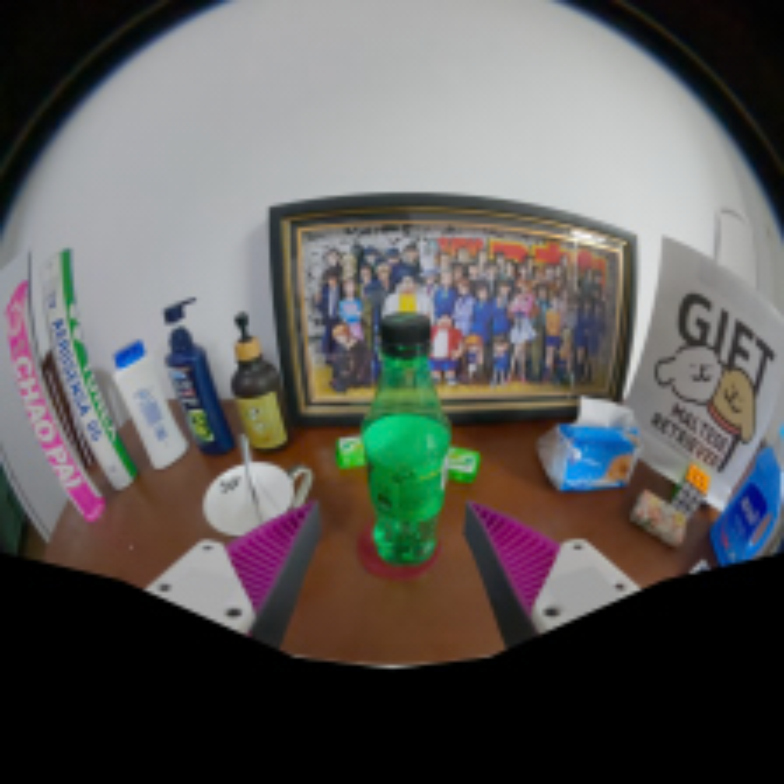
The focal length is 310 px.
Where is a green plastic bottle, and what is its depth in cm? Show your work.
Position in the image: (407, 435)
Edges: (365, 439), (449, 439)
Size in the image = 449 − 365 = 84 px
Physical size ≈ 5.5 cm
Depth = focal length × physical size / size in the image = 310 × 5.5 / 84 = 20.3 cm
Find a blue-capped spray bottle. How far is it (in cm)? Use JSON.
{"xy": [190, 369], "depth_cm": 35.3}
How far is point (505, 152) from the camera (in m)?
0.36
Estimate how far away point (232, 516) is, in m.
0.27
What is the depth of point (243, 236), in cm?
42.5
